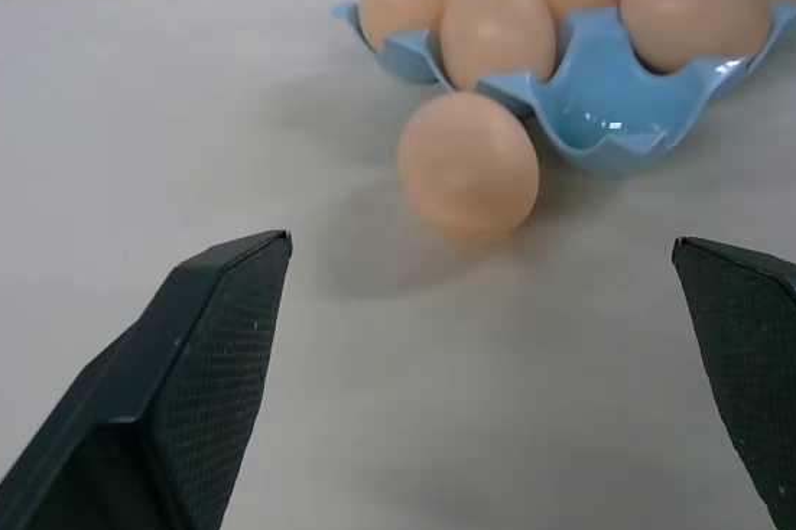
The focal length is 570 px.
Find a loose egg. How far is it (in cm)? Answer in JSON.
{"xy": [468, 162], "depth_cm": 15.5}
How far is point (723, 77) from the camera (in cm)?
17.3
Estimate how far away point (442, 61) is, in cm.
20.2
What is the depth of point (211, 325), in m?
0.068
